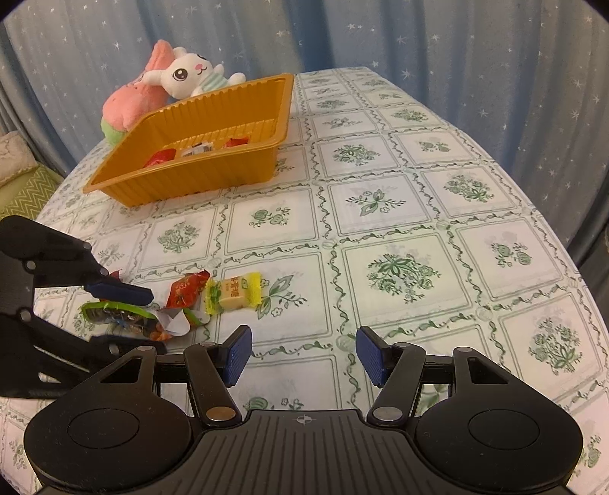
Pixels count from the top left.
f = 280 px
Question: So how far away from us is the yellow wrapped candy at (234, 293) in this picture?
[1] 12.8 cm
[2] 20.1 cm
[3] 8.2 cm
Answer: [2] 20.1 cm

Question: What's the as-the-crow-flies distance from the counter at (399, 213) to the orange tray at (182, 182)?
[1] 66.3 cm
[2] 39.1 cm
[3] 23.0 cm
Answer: [3] 23.0 cm

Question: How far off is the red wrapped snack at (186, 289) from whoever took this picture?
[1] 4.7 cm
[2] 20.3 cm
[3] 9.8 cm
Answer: [2] 20.3 cm

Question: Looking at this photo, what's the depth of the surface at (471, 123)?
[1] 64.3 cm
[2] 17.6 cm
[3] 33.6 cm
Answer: [1] 64.3 cm

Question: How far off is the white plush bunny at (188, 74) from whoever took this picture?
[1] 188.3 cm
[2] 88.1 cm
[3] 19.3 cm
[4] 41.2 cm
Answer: [4] 41.2 cm

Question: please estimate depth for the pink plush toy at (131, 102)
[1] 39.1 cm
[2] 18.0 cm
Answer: [1] 39.1 cm

